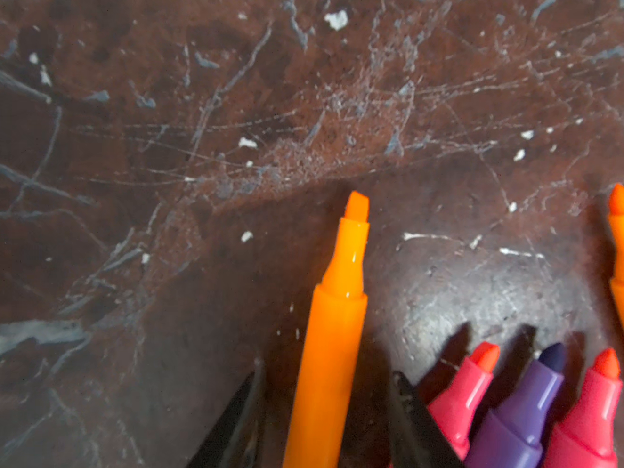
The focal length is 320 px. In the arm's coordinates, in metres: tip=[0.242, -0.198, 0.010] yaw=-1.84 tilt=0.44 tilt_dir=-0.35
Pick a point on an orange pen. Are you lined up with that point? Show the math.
Orange pen: at (339, 298)
Going straight down, the gripper lands at: (326, 388)
Error right in the picture ≈ 0.003 m
Error up in the picture ≈ 0.029 m
Picture right, in the arm's axes = (cos(yaw), sin(yaw)) = (cos(-1.84), sin(-1.84)) = (-0.266, -0.964)
Picture up, in the arm's axes = (-sin(yaw), cos(yaw)) = (0.964, -0.266)
Move = error right · picture right + error up · picture up = 0.003 · (-0.266, -0.964) + 0.029 · (0.964, -0.266) = (0.027, -0.011) m
New position = tip + move = (0.242, -0.198) + (0.027, -0.011) = (0.269, -0.209) m
Length of the move = √(0.027² + (-0.011)²) = 0.029 m
Lined up (within 0.02 m)? 0.029 ≥ 0.02, so no
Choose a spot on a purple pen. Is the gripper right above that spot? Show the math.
Purple pen: at (505, 453)
Going straight down, the gripper lands at: (326, 388)
Error right in the picture ≈ 0.049 m
Error up in the picture ≈ -0.013 m
Picture right, in the arm's axes = (cos(yaw), sin(yaw)) = (cos(-1.84), sin(-1.84)) = (-0.266, -0.964)
Picture up, in the arm's axes = (-sin(yaw), cos(yaw)) = (0.964, -0.266)
Move = error right · picture right + error up · picture up = 0.049 · (-0.266, -0.964) + (-0.013) · (0.964, -0.266) = (-0.026, -0.044) m
New position = tip + move = (0.242, -0.198) + (-0.026, -0.044) = (0.216, -0.242) m
Length of the move = √((-0.026)² + (-0.044)²) = 0.051 m
Lined up (within 0.02 m)? 0.051 ≥ 0.02, so no
